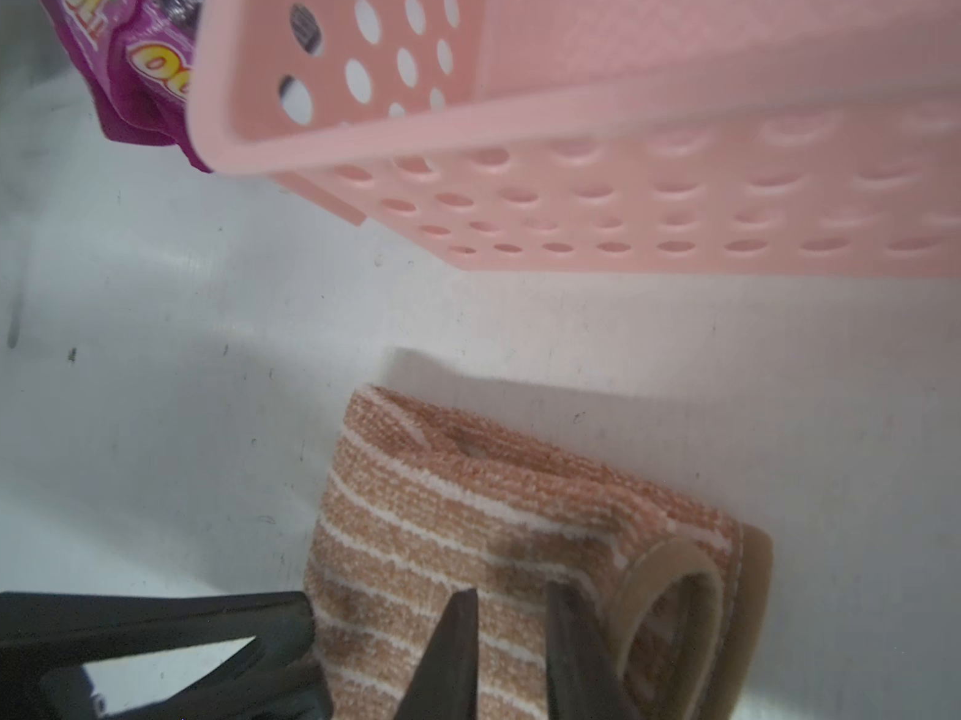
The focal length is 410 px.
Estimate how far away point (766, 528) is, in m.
0.106
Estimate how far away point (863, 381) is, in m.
0.101
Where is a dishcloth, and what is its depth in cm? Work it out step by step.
Position in the image: (458, 504)
Opposite edges: (313, 541), (750, 656)
Size in the image = sqrt((750 - 313)**2 + (656 - 541)**2) = 452 px
Real size ~ 12.4 cm
Depth = focal length * real size / size in the image = 410 * 12.4 / 452 = 11.2 cm
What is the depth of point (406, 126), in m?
0.069
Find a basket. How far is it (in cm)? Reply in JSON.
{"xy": [706, 129], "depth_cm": 5.9}
